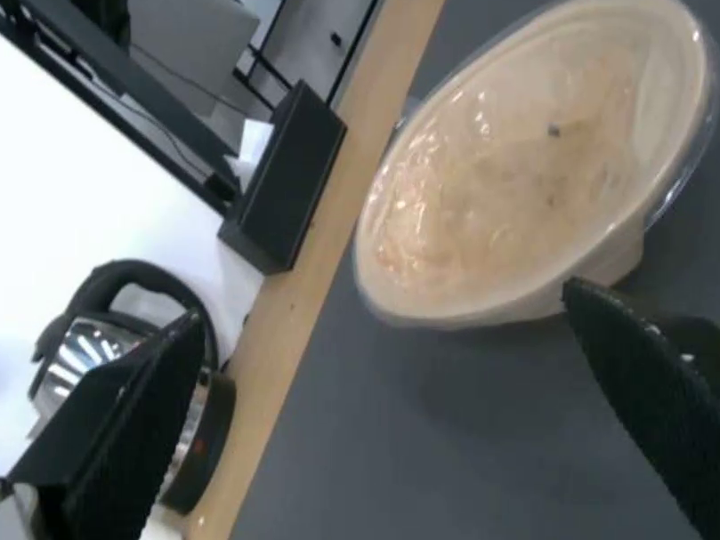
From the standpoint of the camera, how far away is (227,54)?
5.614 ft

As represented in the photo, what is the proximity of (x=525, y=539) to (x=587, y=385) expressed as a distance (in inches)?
2.41

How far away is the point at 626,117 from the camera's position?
200 mm

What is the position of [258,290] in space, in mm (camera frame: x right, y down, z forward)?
(-168, 26, 710)

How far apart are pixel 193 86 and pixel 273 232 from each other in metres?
1.412

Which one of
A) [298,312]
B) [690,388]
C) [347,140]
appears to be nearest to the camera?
[690,388]

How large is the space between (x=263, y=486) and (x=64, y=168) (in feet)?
1.455

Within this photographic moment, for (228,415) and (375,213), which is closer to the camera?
(375,213)

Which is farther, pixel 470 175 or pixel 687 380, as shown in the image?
pixel 470 175

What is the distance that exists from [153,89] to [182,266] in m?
0.266

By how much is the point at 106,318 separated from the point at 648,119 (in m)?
0.568

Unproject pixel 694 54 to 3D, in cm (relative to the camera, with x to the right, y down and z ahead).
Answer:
(12.1, -5.8, 15.8)

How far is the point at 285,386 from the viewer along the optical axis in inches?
18.51

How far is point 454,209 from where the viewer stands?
0.280 metres

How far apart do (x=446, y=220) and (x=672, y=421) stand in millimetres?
203

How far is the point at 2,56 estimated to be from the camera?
1.774 ft

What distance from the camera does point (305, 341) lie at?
0.476 metres

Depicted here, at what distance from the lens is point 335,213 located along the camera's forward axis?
0.565m

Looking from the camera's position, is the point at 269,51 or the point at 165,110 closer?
the point at 165,110

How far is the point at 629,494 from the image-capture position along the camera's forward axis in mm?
175

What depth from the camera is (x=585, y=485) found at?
190mm

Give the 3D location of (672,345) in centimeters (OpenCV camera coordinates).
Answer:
(6.0, 1.1, 8.4)

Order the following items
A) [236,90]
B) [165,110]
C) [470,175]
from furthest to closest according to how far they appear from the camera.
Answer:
1. [236,90]
2. [165,110]
3. [470,175]
